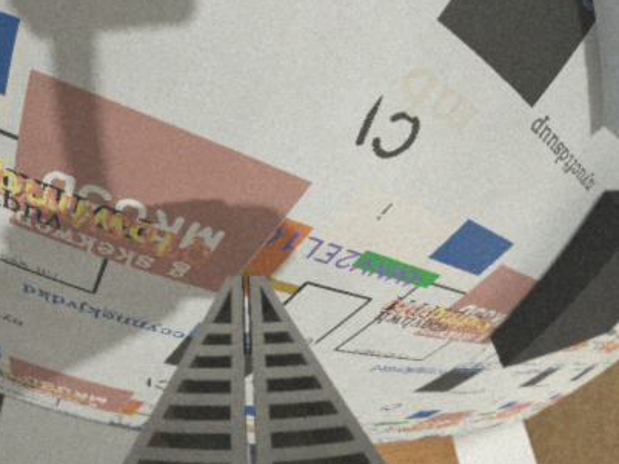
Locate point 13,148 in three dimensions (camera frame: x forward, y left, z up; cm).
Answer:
(10.6, 10.4, 2.7)

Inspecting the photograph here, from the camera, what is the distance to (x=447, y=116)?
0.128 meters

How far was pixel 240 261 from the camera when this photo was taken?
6.53 inches

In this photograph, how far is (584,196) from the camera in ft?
0.596

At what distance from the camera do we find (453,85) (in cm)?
12.0

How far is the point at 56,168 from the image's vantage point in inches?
4.55

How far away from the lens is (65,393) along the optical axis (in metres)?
0.274

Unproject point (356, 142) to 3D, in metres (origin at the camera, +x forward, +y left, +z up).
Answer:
(0.130, -0.017, 0.030)

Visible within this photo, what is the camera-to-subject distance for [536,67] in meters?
0.119

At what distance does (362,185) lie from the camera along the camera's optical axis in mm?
145

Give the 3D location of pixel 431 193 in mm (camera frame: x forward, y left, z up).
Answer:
(155, -51, 15)

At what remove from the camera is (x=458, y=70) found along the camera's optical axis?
0.379 feet

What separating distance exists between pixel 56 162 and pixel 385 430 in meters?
0.504
